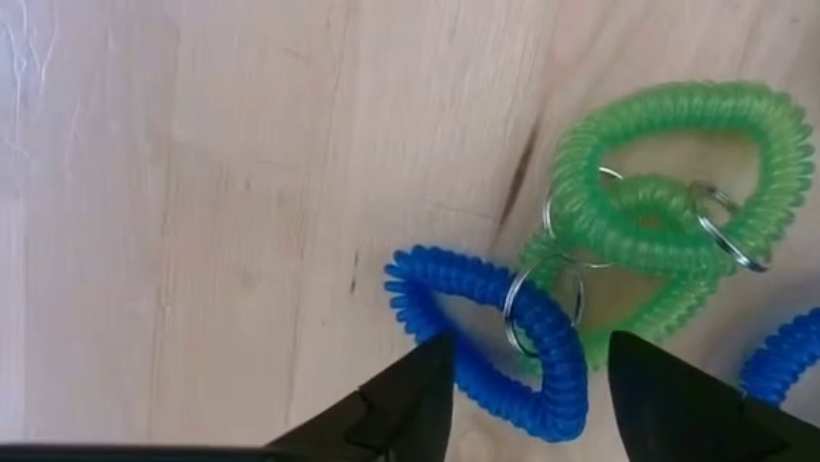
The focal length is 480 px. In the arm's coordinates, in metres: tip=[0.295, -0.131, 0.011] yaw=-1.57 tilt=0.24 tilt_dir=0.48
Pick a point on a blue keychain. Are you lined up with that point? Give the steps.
Blue keychain: at (484, 343)
Going straight down, the gripper lands at: (517, 350)
Offset right in the picture ≈ -0.008 m
Offset up in the picture ≈ -0.002 m
Picture right, in the arm's axes = (cos(yaw), sin(yaw)) = (cos(-1.57), sin(-1.57)) = (0.001, -1.000)
Picture up, in the arm's axes = (-sin(yaw), cos(yaw)) = (1.000, 0.001)
Move = offset right × picture right + offset up × picture up = -0.008 × (0.001, -1.000) + (-0.002) × (1.000, 0.001) = (-0.002, 0.008) m
New position = tip + move = (0.295, -0.131) + (-0.002, 0.008) = (0.293, -0.123) m
Distance to move = √((-0.002)² + 0.008²) = 0.008 m
Lined up (within 0.02 m)? 0.008 < 0.02, so yes
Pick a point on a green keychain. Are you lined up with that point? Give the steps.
Green keychain: at (683, 186)
Going straight down, the gripper lands at: (517, 350)
Offset right in the picture ≈ 0.037 m
Offset up in the picture ≈ 0.038 m
Picture right, in the arm's axes = (cos(yaw), sin(yaw)) = (cos(-1.57), sin(-1.57)) = (0.001, -1.000)
Picture up, in the arm's axes = (-sin(yaw), cos(yaw)) = (1.000, 0.001)
Move = offset right × picture right + offset up × picture up = 0.037 × (0.001, -1.000) + 0.038 × (1.000, 0.001) = (0.038, -0.037) m
New position = tip + move = (0.295, -0.131) + (0.038, -0.037) = (0.333, -0.168) m
Distance to move = √(0.038² + (-0.037)²) = 0.053 m
Lined up (within 0.02 m)? 0.053 ≥ 0.02, so no
